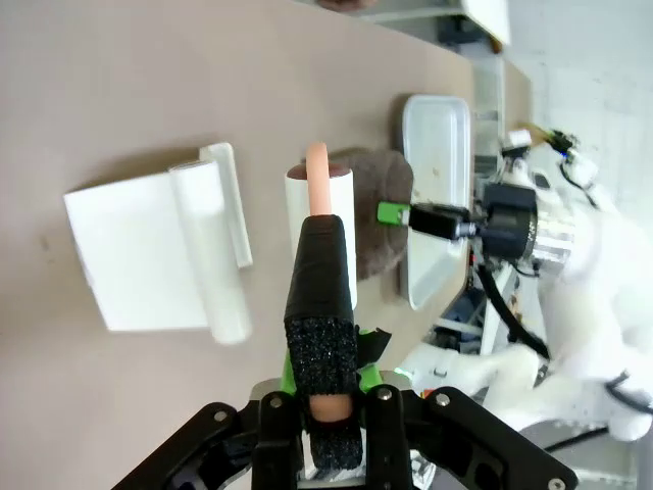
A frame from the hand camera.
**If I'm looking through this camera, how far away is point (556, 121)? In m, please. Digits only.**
3.072

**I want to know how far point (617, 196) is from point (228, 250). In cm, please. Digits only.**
399.3

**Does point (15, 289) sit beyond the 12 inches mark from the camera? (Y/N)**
N

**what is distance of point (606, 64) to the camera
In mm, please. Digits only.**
2518

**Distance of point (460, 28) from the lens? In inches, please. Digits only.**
121.4

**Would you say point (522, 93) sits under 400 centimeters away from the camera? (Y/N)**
Y

